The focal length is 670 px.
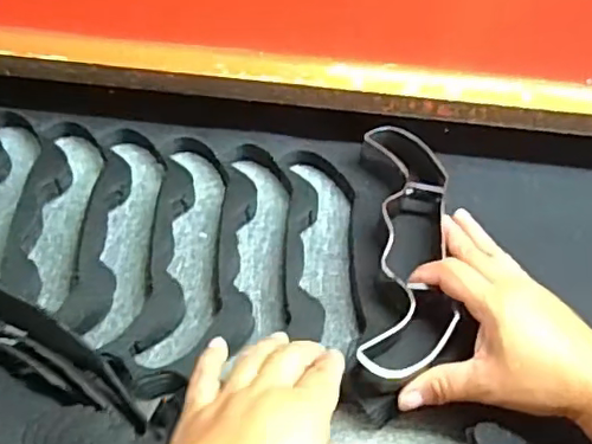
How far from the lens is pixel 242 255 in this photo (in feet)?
1.74

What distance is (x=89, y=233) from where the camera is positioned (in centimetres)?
50.4

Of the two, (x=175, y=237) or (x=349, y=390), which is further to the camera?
(x=175, y=237)

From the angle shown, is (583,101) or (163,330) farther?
(583,101)

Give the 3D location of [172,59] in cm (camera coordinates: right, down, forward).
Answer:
(-10.0, -13.1, 53.3)

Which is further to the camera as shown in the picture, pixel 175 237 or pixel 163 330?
pixel 175 237

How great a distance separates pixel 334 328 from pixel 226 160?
172 mm

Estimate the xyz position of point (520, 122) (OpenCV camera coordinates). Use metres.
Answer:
(0.176, -0.078, 0.530)

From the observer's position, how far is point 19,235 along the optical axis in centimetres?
50.4

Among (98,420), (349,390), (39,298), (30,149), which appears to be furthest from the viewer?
(30,149)

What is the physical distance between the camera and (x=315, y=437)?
1.079 feet

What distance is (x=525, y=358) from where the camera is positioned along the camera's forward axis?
0.41 meters

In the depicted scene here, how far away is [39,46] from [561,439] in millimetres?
484

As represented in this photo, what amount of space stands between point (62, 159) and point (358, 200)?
251mm

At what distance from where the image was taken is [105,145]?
571mm

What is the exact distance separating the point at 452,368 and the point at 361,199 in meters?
0.16

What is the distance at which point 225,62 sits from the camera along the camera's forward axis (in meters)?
0.53

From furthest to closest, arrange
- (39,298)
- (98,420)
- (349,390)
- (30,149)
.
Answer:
(30,149), (39,298), (349,390), (98,420)

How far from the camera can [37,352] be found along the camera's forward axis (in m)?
0.40

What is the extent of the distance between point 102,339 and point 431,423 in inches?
9.42

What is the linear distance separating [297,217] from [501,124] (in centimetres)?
17.8

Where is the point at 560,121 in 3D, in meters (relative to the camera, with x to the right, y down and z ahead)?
(0.208, -0.079, 0.532)

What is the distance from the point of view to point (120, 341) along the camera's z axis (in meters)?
0.46
